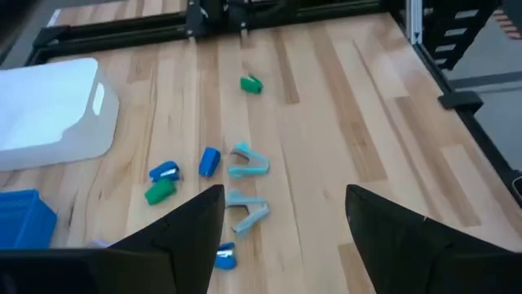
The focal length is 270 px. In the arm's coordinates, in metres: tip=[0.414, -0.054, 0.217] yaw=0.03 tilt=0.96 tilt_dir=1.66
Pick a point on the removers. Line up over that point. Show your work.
Removers: at (258, 165)
Spot straight below the gripper: (290, 282)
Error right in the picture ≈ -0.036 m
Error up in the picture ≈ 0.146 m
Picture right, in the arm's axes = (cos(yaw), sin(yaw)) = (cos(0.03), sin(0.03)) = (1.000, 0.030)
Picture up, in the arm's axes = (-sin(yaw), cos(yaw)) = (-0.030, 1.000)
Move = error right · picture right + error up · picture up = -0.036 · (1.000, 0.030) + 0.146 · (-0.030, 1.000) = (-0.040, 0.145) m
Goal = tip + move = (0.414, -0.054) + (-0.040, 0.145) = (0.374, 0.091) m
Distance to move = √((-0.040)² + 0.145²) = 0.150 m
Already lined up (within 0.02 m)? 0.150 ≥ 0.02, so no
